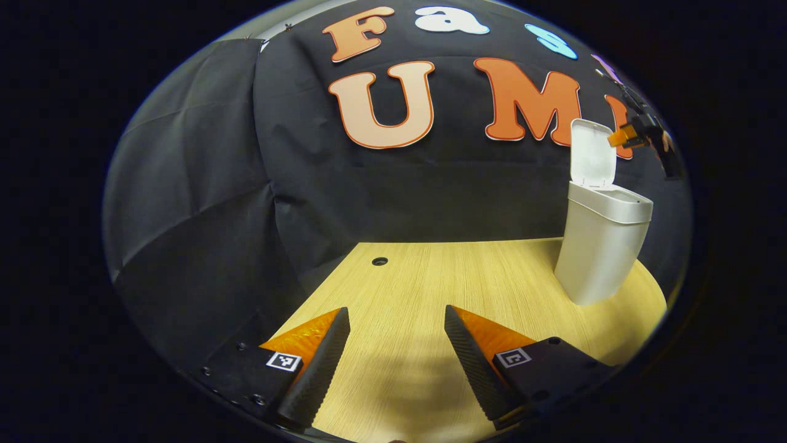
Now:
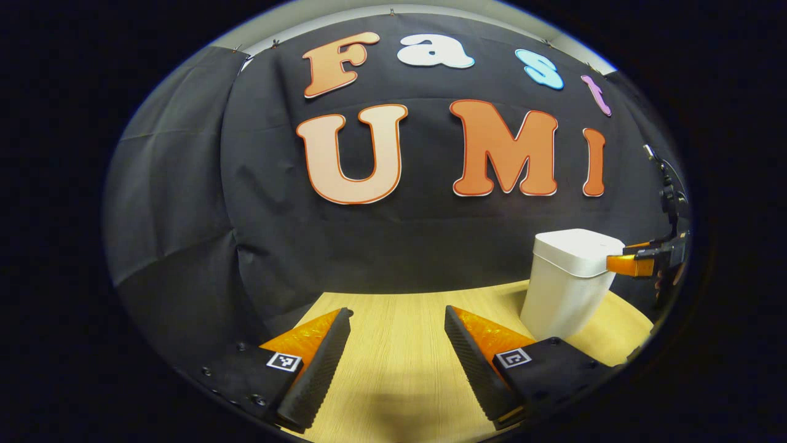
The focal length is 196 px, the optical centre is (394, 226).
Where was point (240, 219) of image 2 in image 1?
[276, 171]
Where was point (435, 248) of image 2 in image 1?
[471, 193]
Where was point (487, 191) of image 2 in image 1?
[519, 136]
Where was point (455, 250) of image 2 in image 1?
[490, 196]
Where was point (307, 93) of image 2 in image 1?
[334, 59]
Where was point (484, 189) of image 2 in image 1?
[516, 134]
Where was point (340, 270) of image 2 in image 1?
[377, 218]
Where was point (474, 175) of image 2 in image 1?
[505, 121]
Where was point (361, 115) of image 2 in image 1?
[390, 71]
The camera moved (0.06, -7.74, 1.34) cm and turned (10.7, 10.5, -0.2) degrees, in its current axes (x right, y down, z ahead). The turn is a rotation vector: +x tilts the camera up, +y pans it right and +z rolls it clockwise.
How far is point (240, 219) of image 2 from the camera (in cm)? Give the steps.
Same point in image 1: (276, 171)
Lens distortion: too large to triangulate
Depth: about 44.4 cm
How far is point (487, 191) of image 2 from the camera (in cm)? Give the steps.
Same point in image 1: (519, 136)
Lens distortion: too large to triangulate
Depth: about 48.6 cm
